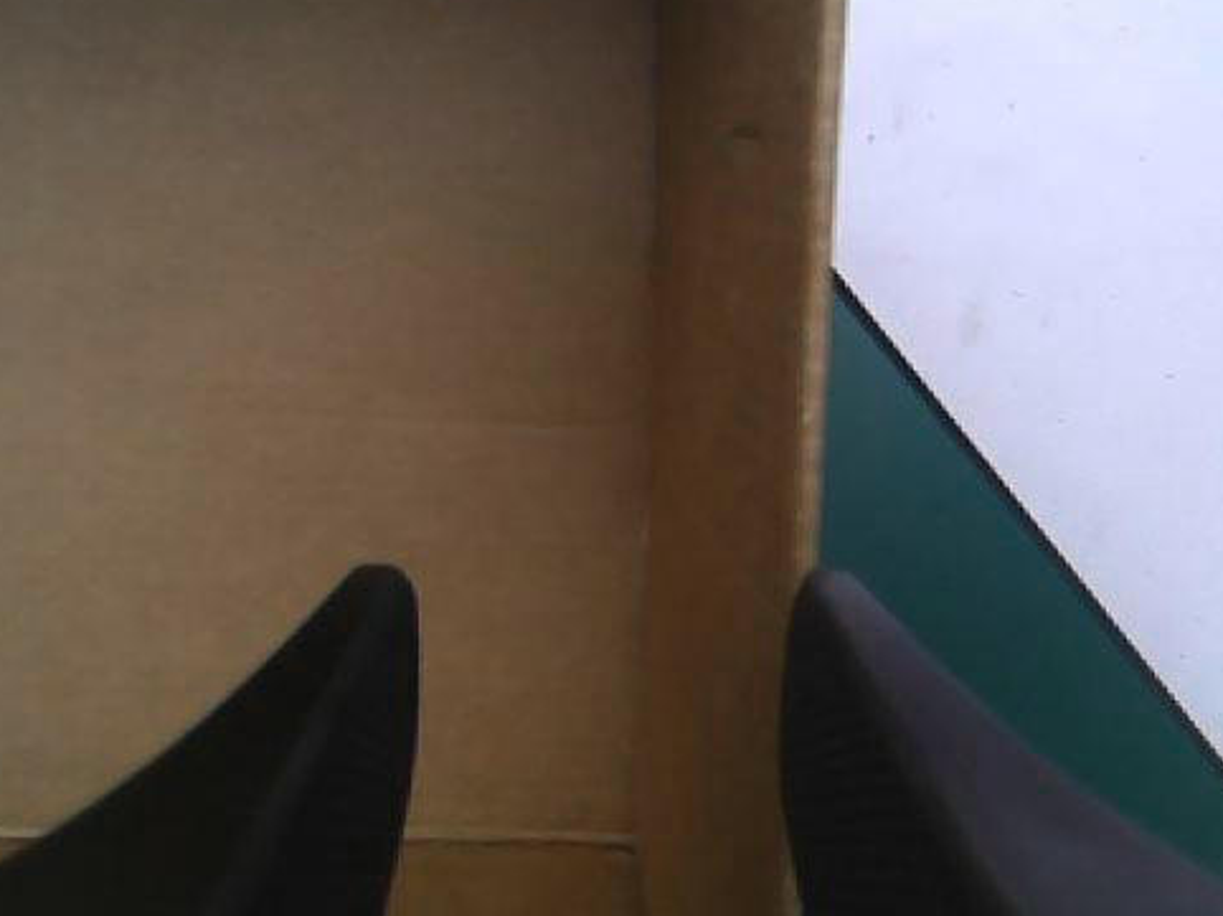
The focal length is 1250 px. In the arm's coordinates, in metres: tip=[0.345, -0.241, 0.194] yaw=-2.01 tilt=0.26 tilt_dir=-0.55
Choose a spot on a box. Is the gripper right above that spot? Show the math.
Box: at (305, 178)
Spot straight below the gripper: (575, 433)
Error right in the image ≈ -0.051 m
Error up in the image ≈ 0.047 m
Image right, in the arm's axes = (cos(yaw), sin(yaw)) = (cos(-2.01), sin(-2.01)) = (-0.425, -0.905)
Image up, in the arm's axes = (-sin(yaw), cos(yaw)) = (0.905, -0.425)
Move = error right · image right + error up · image up = -0.051 · (-0.425, -0.905) + 0.047 · (0.905, -0.425) = (0.064, 0.026) m
New position = tip + move = (0.345, -0.241) + (0.064, 0.026) = (0.409, -0.215) m
Length of the move = √(0.064² + 0.026²) = 0.069 m
Lined up (within 0.02 m)? 0.069 ≥ 0.02, so no
